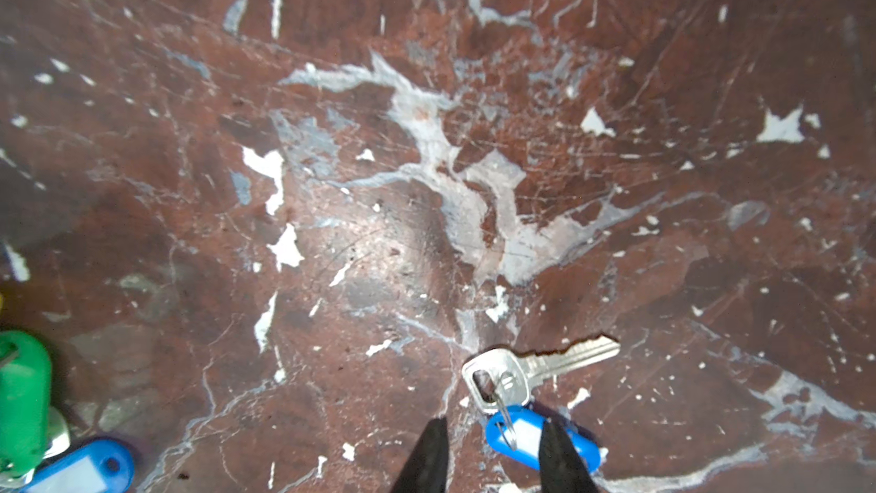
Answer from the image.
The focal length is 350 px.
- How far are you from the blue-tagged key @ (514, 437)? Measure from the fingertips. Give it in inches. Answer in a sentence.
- I'd put it at 1.7 inches.
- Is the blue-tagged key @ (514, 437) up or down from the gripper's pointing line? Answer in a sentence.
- Move the gripper down.
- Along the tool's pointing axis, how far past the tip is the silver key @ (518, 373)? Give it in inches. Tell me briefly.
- 1.1 inches or so.
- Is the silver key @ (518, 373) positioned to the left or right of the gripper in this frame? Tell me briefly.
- Right for the silver key @ (518, 373).
